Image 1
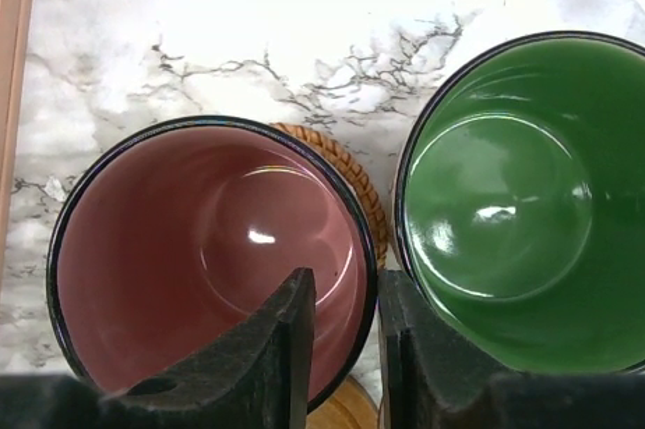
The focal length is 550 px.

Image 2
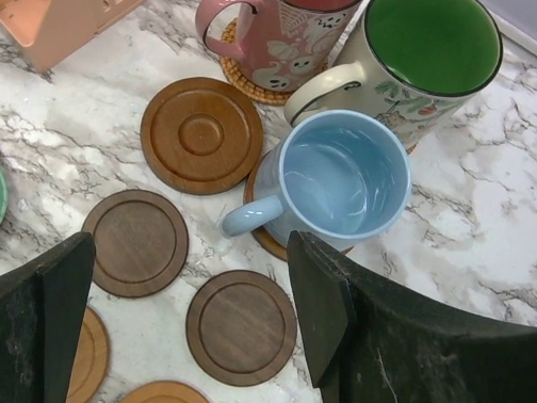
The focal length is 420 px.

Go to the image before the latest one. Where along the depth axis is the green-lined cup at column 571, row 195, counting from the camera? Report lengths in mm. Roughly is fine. 256 millimeters
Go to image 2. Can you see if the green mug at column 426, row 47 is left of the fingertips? no
